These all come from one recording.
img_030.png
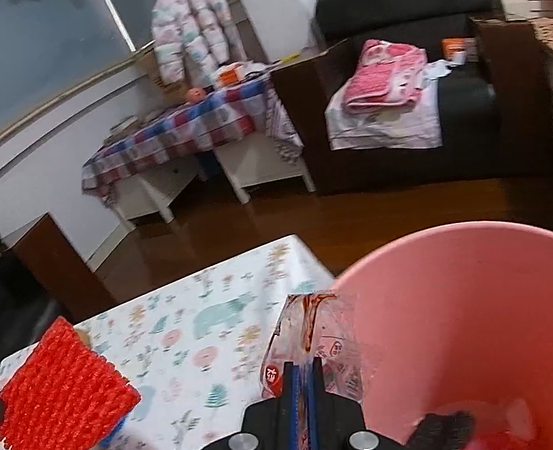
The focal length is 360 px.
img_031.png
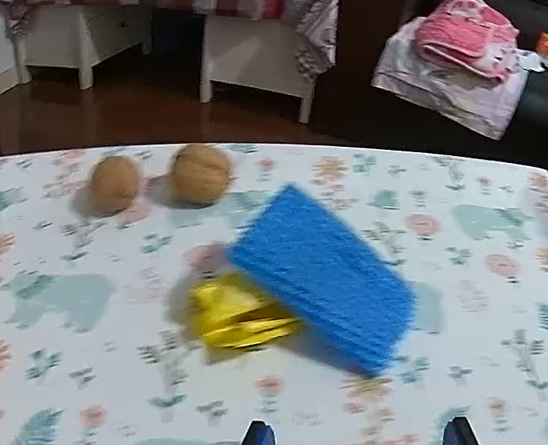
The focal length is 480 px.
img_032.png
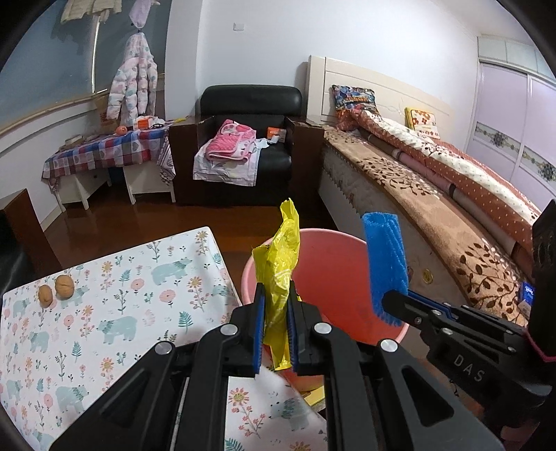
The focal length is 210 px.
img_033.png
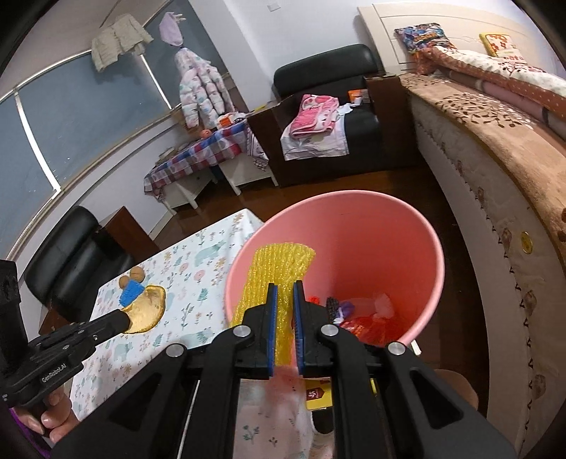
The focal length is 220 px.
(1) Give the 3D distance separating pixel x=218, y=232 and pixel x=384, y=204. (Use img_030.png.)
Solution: 76.0 cm
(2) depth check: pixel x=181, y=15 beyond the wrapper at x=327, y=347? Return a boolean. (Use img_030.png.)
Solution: true
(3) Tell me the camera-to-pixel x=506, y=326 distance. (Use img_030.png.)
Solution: 25.4 cm
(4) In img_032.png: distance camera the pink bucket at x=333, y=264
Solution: 36.4 cm
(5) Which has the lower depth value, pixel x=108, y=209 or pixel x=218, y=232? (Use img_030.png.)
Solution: pixel x=218, y=232
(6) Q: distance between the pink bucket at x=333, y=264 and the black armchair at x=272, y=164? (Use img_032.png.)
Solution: 95.5 cm
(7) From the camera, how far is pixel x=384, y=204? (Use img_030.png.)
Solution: 126.3 cm
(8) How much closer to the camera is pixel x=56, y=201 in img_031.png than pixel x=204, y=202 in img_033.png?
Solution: 167.5 cm
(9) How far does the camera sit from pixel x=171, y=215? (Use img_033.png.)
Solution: 212.6 cm
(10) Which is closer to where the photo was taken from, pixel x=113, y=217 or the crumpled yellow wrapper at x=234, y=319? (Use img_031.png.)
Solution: the crumpled yellow wrapper at x=234, y=319
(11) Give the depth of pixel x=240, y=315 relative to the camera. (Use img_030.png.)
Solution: 32.3 cm
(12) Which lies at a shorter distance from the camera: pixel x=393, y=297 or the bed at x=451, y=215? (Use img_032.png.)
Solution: pixel x=393, y=297
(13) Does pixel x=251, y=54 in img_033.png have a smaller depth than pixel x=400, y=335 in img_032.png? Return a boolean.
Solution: false
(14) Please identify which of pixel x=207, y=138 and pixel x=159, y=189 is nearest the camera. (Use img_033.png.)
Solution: pixel x=207, y=138
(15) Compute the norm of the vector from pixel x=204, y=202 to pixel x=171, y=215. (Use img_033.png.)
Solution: 49.0 cm
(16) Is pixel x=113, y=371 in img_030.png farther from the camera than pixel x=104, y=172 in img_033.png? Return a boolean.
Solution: false
